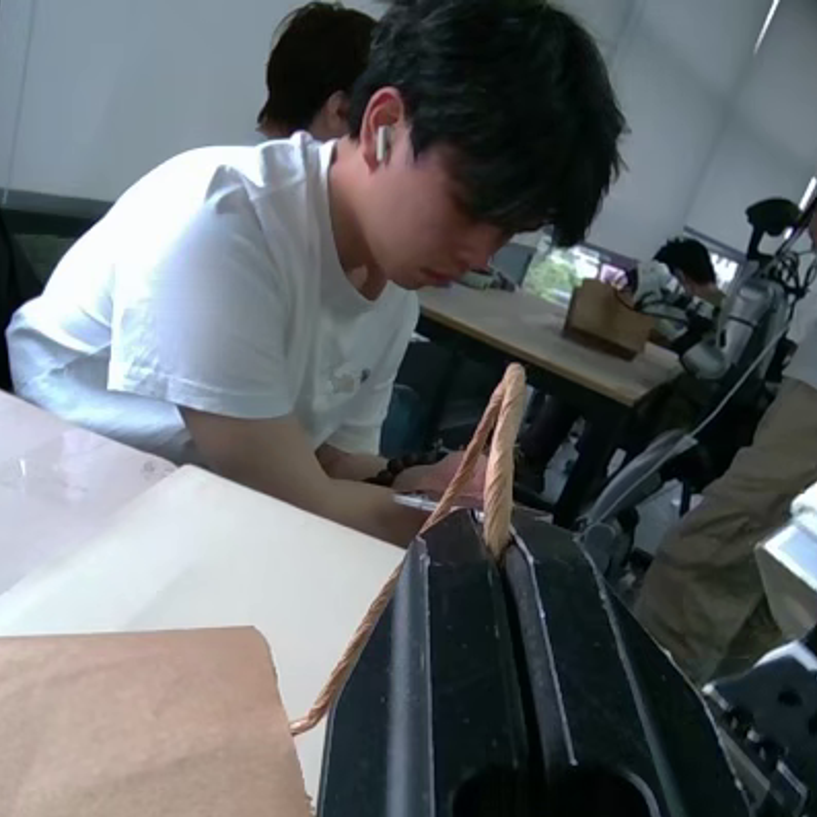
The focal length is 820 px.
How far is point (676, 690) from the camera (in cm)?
6.6
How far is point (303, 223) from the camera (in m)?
0.750
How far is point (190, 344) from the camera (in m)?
0.707
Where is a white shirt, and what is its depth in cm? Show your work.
Location: (206, 299)
Edge pixels: (203, 150), (217, 413)
Apparent size = √((217 − 203)² + (413 − 150)²) = 263 px
Actual size ≈ 24.1 cm
Depth = focal length × actual size ÷ apparent size = 820 × 24.1 ÷ 263 = 75.1 cm
